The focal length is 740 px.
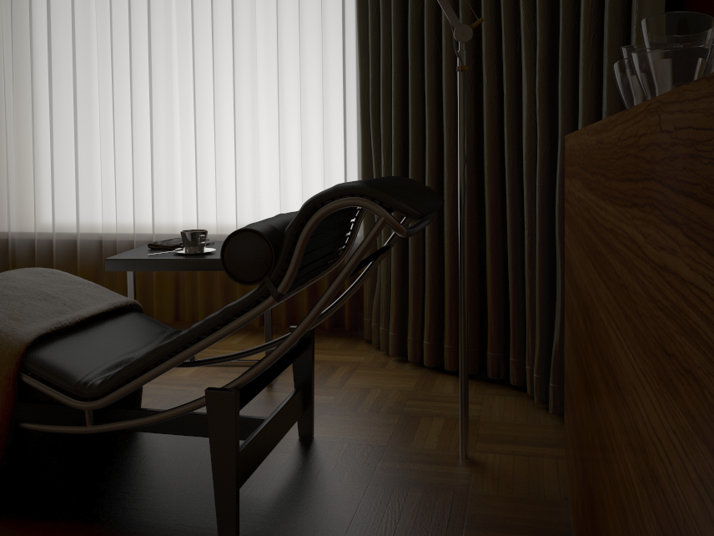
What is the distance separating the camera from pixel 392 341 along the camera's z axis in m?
3.11

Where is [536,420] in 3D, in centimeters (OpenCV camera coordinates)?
(58, 49, 243)

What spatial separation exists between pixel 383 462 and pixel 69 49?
2.73 meters

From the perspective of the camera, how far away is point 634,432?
0.69 m

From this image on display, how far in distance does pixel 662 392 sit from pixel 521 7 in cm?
213

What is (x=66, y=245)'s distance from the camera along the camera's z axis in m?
3.80

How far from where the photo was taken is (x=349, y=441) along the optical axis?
2276mm

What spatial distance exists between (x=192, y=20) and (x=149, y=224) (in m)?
1.03

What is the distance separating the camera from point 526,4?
2403 millimetres

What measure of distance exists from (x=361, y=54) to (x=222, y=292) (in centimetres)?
133

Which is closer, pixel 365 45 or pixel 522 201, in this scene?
pixel 522 201

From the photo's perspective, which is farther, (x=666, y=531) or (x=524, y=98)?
(x=524, y=98)

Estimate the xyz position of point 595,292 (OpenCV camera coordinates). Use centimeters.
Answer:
(33, 3, 103)

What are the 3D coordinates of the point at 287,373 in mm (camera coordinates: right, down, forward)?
(-277, 415, 2968)

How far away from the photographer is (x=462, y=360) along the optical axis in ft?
6.87

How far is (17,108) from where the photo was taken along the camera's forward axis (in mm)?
3728

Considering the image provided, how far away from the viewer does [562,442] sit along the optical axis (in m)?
2.25

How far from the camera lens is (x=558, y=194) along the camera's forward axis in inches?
91.6

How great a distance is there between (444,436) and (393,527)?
58cm

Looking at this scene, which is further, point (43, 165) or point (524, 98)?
point (43, 165)

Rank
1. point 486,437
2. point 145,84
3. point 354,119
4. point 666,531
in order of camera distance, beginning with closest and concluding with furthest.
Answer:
1. point 666,531
2. point 486,437
3. point 354,119
4. point 145,84

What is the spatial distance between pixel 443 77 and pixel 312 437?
4.60 ft

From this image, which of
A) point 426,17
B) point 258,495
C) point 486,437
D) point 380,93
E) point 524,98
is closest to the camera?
point 258,495
